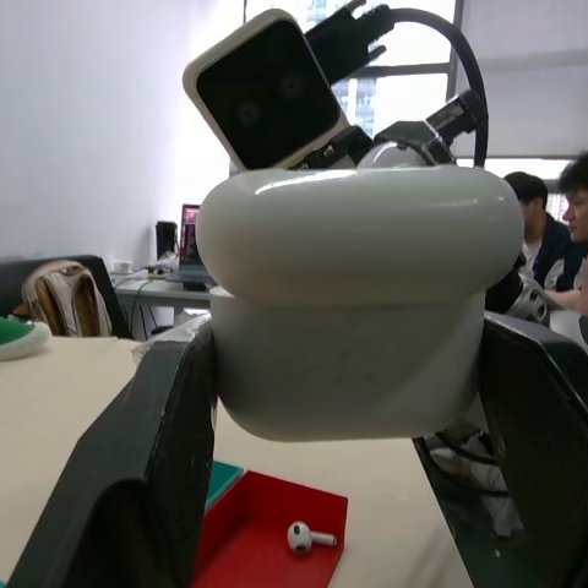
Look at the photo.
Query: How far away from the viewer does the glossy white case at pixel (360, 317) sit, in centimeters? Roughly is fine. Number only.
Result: 9
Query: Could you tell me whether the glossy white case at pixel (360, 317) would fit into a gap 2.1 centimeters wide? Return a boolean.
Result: false
